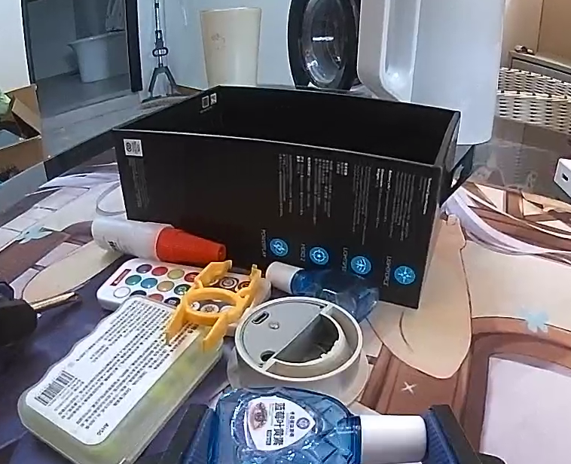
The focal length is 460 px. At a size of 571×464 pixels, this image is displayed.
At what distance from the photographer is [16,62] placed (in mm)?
1518

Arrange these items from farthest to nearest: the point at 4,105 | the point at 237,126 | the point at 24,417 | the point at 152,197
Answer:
1. the point at 4,105
2. the point at 237,126
3. the point at 152,197
4. the point at 24,417

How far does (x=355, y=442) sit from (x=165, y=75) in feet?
8.781

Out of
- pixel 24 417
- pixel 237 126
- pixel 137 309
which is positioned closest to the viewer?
pixel 24 417

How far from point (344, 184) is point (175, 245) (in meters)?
0.095

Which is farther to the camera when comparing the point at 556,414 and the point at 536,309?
the point at 536,309

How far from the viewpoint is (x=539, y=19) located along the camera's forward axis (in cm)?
136.7

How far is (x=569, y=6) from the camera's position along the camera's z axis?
1265 millimetres

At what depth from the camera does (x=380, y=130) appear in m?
0.299

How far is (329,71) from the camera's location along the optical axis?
150.6cm

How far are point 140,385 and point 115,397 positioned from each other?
0.034ft

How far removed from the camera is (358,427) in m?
0.107

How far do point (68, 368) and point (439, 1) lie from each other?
0.439 meters

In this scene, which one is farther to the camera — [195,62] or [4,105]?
[195,62]

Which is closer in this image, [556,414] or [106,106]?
[556,414]

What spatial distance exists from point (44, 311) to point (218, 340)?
11.3 cm

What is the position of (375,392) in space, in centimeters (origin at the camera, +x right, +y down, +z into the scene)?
(3.5, 6.3, 17.1)

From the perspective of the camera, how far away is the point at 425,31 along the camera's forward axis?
421mm

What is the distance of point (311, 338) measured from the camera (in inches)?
6.94

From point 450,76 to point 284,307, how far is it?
1.154 ft

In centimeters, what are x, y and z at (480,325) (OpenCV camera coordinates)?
(9.4, 4.3, 20.6)

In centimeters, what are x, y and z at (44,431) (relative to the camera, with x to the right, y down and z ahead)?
(-8.8, 6.8, 13.9)

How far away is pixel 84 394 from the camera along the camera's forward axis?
5.88 inches
